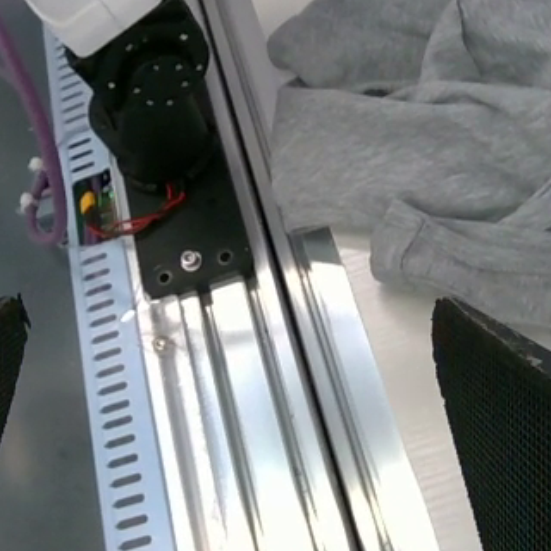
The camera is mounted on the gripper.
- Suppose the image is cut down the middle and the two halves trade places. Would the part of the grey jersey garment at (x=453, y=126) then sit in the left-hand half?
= yes
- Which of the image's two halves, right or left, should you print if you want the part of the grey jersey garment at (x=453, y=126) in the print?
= right
